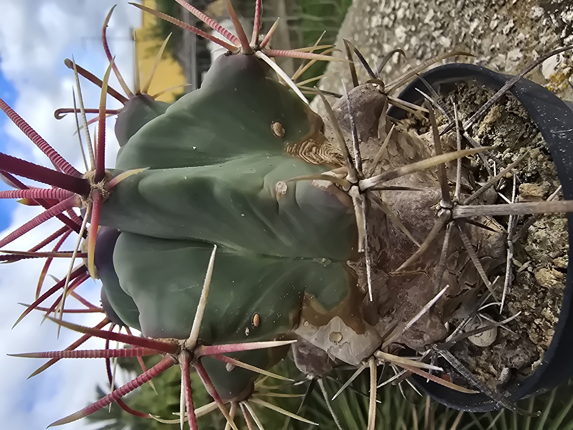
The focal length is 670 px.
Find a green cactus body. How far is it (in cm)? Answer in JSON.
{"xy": [232, 215], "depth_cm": 18.5}
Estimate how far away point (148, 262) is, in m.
0.192
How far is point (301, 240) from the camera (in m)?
0.186
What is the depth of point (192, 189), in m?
0.181
